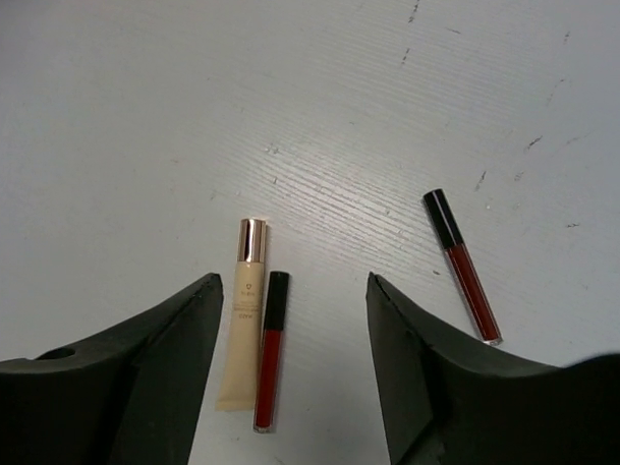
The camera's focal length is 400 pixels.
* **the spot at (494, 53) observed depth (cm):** 28
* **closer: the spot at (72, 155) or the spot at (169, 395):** spot at (169, 395)
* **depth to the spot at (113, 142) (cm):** 31
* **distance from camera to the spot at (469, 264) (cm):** 25
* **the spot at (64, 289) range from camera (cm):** 29
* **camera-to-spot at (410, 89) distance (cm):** 28
